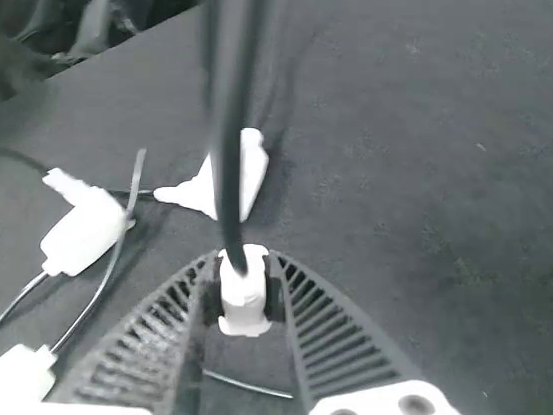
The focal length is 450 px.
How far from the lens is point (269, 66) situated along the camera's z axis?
0.31m

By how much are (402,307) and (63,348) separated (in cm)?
17.8

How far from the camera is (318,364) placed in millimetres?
90

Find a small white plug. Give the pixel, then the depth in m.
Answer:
[243,307], 0.120 m

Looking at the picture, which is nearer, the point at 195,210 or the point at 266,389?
the point at 266,389

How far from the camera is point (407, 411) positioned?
0.08 metres

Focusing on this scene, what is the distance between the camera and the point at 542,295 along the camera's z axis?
18.2cm

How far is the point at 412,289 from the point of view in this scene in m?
0.20

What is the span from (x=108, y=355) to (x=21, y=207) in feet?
0.88

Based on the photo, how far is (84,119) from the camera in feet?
1.15

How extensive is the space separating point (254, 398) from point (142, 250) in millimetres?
110

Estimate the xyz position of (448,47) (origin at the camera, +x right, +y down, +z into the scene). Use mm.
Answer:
(103, -96, 268)

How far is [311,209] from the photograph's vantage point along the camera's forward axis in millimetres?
239

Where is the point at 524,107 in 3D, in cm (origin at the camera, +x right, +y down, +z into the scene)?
(12.8, -5.2, 23.0)

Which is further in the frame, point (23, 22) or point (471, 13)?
point (23, 22)

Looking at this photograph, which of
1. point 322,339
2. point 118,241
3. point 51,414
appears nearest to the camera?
point 51,414

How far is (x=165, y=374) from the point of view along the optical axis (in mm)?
86

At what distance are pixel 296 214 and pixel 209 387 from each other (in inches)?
3.72
